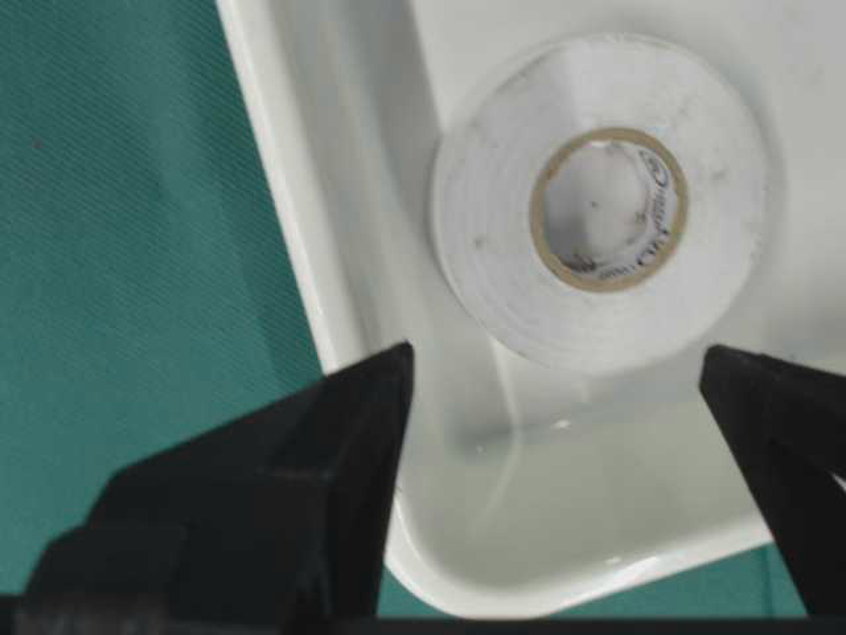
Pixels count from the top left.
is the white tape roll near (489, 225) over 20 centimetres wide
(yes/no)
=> no
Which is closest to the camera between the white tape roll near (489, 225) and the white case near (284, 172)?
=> white case
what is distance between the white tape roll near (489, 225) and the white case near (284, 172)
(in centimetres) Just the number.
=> 5.1
